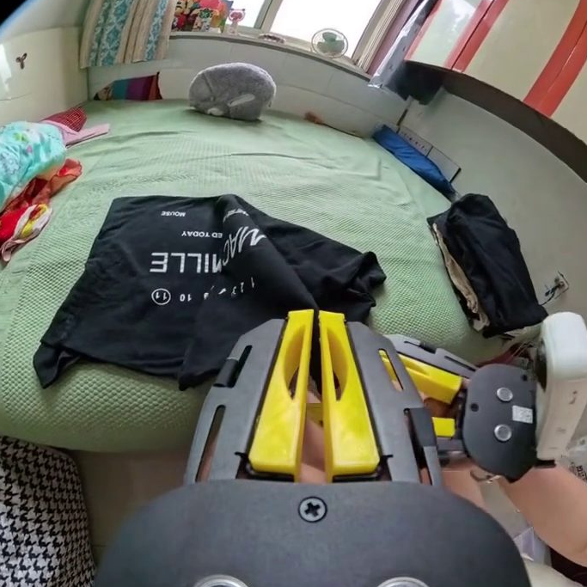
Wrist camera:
**What depth would a depth sensor at the camera report for the spot at [337, 131]?**
Roughly 63.8 in.

**Range to the spot at [177, 357]?**
Around 13.3 in.

**Relative to the camera, is the spot at [195, 504] nearer than the spot at [156, 176]?**
yes

**Pick the nearer of the spot at [181, 128] and the spot at [490, 320].**
It's the spot at [490, 320].

**So how far away from us is the spot at [372, 302] in this picture?**
Roughly 19.2 in.

**Estimate how far the spot at [177, 357] lies from the spot at [195, 504] in the physical scene.**
About 13.2 in apart.

**distance the spot at [337, 131] and the spot at [156, 176]**
Looks like 60.5 in.

